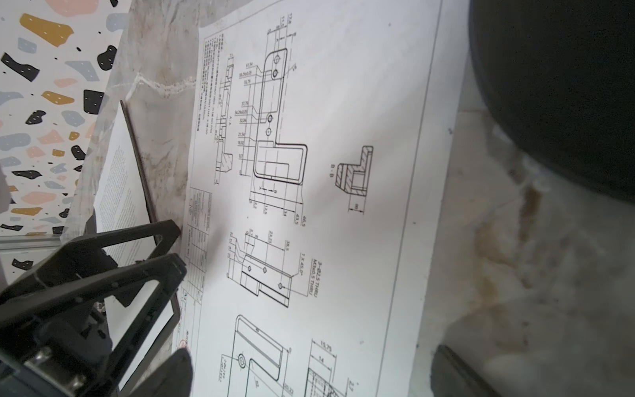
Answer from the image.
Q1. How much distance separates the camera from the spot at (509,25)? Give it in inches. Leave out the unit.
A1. 2.9

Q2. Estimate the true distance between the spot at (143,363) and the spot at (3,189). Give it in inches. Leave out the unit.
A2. 8.6

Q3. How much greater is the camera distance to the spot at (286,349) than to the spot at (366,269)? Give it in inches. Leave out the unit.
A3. 1.1

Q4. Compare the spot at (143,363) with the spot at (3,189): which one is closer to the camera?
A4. spot at (3,189)

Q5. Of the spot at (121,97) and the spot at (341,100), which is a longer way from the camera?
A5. spot at (121,97)

